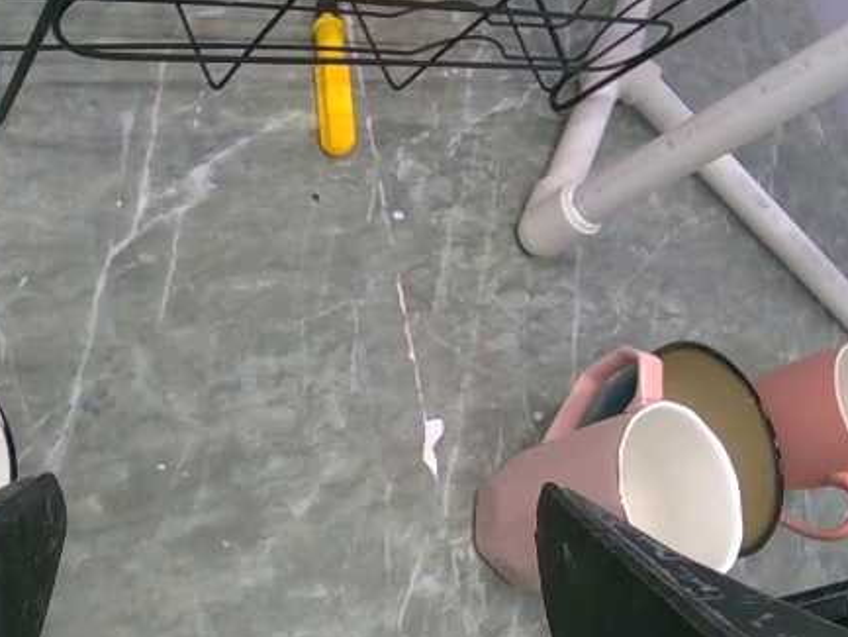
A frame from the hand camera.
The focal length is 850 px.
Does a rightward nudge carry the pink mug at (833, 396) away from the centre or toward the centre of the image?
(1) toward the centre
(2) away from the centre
(2) away from the centre
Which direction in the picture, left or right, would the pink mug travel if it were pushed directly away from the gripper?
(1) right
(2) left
(1) right
